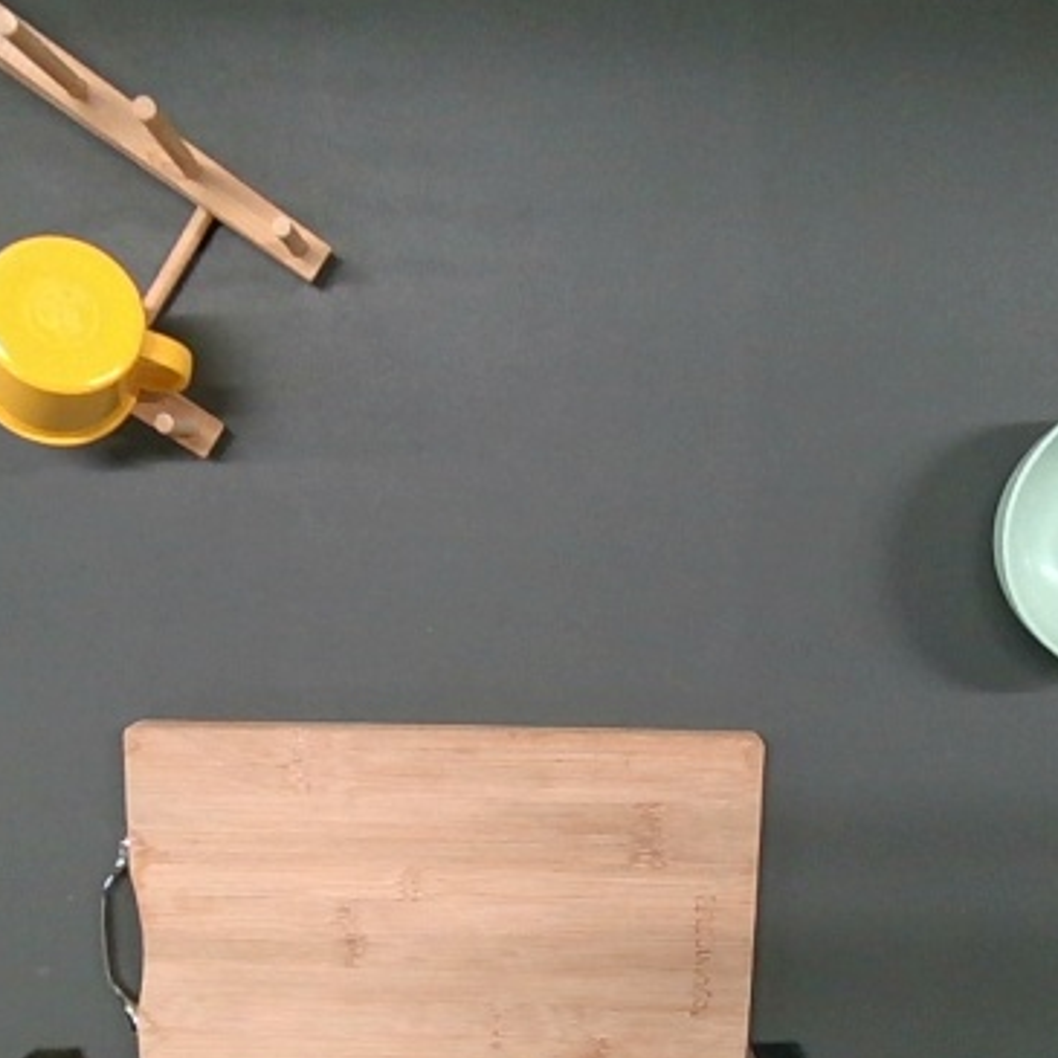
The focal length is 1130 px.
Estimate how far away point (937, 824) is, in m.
0.590
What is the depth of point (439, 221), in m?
0.548
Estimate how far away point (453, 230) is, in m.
0.549
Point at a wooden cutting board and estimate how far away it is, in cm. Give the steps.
Position in the image: (436, 940)
Edges: (144, 934), (753, 948)
Size in pixels = sqrt((753 - 144)**2 + (948 - 934)**2) = 609 px
True size ~ 32.4 cm
Depth = focal length * true size / size in pixels = 1130 * 32.4 / 609 = 60.1 cm
